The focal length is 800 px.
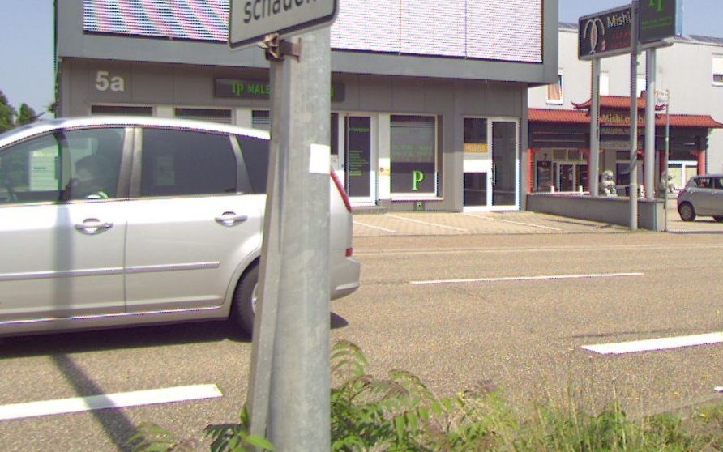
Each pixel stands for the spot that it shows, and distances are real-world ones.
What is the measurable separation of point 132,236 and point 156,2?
14.8 m

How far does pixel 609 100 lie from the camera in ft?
124

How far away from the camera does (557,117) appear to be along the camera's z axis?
37300 mm

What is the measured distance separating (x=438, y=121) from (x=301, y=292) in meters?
17.5

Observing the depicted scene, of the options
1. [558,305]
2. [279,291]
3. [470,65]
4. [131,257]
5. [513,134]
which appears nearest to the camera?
[131,257]

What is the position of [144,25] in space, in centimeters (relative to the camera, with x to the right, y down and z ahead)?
(-509, -456, 1887)

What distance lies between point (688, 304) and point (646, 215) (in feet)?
40.1

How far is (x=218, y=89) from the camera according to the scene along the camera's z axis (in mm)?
20649

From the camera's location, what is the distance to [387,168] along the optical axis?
637cm

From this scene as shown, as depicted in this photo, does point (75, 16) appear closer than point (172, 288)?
No

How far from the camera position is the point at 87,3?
60.8 feet

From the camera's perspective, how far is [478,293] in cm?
789

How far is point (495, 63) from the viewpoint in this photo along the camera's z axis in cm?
2227

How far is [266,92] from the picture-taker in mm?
21118

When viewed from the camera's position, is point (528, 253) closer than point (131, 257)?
No

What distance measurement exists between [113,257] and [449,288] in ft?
13.0

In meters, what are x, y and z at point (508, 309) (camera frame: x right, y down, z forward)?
(1.34, 0.73, 7.20)

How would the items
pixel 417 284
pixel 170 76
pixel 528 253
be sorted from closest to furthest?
pixel 417 284, pixel 528 253, pixel 170 76

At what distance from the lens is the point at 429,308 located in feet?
23.6

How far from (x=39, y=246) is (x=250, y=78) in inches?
632

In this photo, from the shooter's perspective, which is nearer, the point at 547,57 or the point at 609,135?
the point at 547,57

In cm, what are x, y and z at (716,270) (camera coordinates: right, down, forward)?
(463, 55, 1022)

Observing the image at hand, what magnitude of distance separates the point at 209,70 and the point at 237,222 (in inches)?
611
